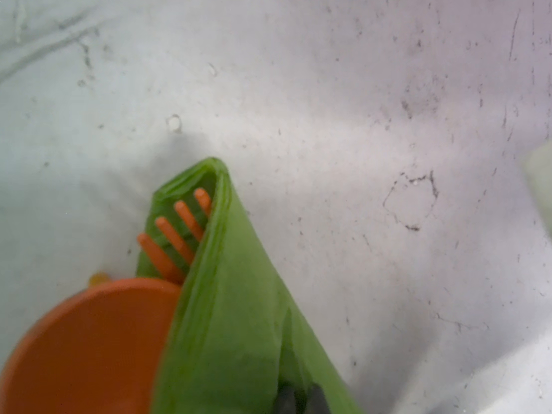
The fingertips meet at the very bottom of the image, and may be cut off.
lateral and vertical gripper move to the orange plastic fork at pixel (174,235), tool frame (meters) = 0.031 to the left, 0.045 up
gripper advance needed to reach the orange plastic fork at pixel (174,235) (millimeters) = 13
